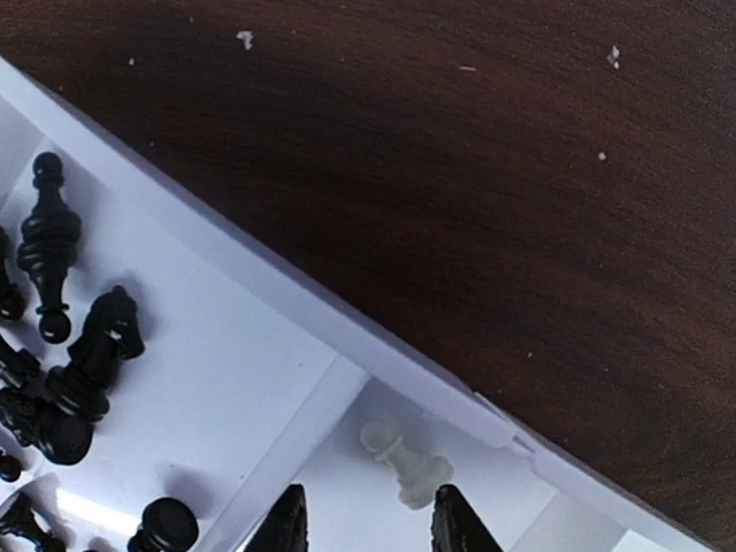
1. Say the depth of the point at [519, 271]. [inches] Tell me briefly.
Close to 4.6 inches.
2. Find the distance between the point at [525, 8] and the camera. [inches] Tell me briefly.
I'd say 4.6 inches.
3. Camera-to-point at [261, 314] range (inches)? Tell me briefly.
The point at [261, 314] sits about 4.2 inches away.
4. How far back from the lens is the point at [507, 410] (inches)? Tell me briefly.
The depth is 4.7 inches.
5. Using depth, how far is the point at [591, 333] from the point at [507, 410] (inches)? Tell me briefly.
roughly 1.3 inches
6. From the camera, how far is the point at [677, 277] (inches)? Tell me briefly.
The depth is 5.0 inches.
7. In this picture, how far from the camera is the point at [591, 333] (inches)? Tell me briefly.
Roughly 4.8 inches from the viewpoint.
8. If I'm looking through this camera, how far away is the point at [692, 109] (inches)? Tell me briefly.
About 5.0 inches.
